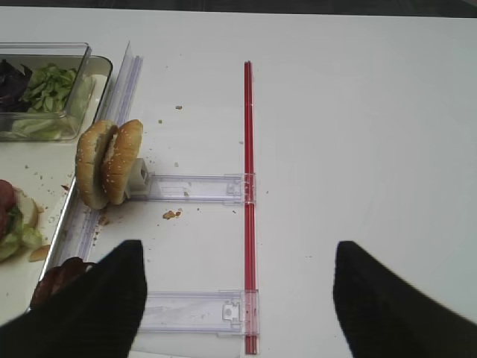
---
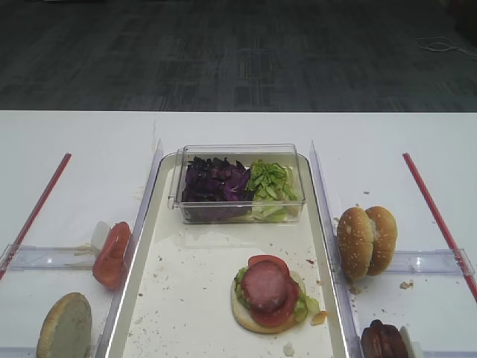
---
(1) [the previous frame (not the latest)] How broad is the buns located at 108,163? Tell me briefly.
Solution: 0.025 m
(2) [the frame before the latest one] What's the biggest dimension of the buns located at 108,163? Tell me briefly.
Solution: Estimated 0.079 m.
